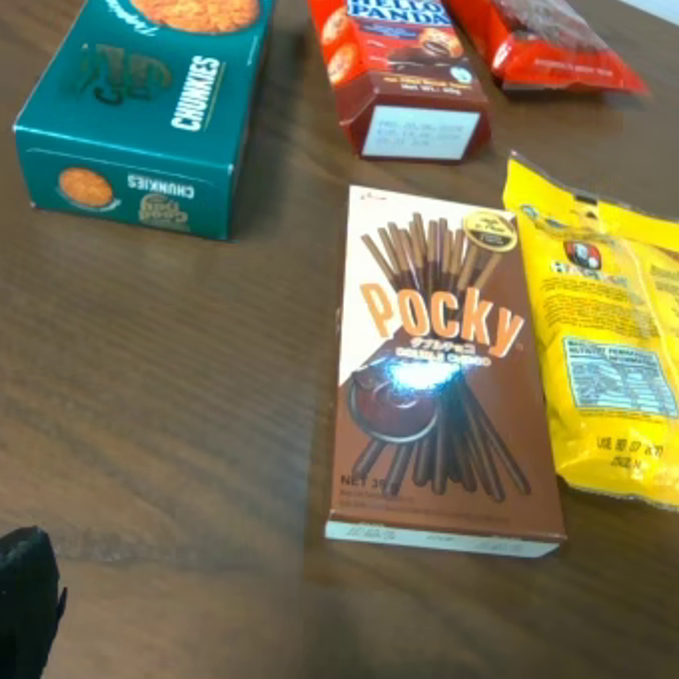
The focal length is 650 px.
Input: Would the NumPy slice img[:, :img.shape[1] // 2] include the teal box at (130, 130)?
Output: yes
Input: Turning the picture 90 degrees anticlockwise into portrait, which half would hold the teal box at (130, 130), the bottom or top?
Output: bottom
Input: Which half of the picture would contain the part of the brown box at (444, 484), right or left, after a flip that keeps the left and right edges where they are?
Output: right
